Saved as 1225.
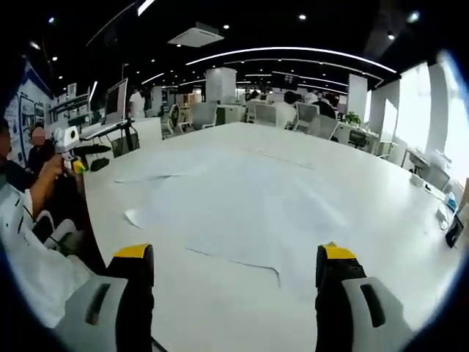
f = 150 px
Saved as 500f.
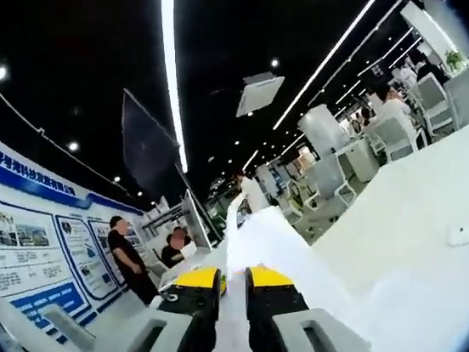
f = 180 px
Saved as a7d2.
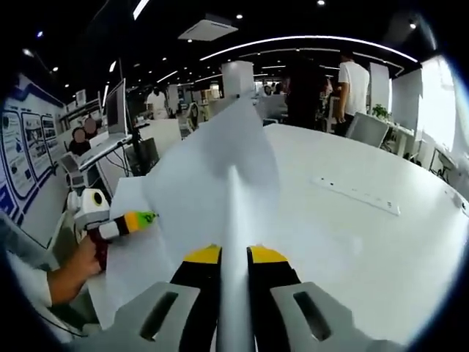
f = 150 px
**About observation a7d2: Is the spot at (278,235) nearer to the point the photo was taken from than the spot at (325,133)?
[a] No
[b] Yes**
[b]

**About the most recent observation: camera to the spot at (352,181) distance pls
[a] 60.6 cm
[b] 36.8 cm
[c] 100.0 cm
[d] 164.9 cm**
[b]

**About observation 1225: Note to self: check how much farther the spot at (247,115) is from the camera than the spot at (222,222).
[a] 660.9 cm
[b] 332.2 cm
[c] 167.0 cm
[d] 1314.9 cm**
[b]

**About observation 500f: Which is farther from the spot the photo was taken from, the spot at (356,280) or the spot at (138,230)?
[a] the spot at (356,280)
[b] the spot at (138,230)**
[b]

